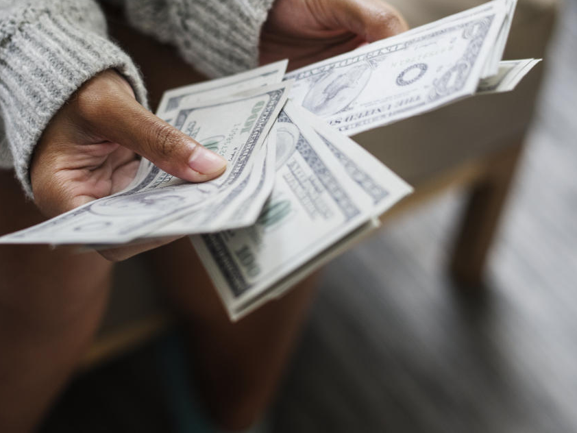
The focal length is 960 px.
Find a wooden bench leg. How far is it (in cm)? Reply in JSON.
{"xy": [482, 216], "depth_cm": 81.1}
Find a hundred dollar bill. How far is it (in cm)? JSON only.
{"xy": [167, 190], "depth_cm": 44.3}
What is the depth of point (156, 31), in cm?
56.4
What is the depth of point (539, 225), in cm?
90.4
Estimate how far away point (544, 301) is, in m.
0.85
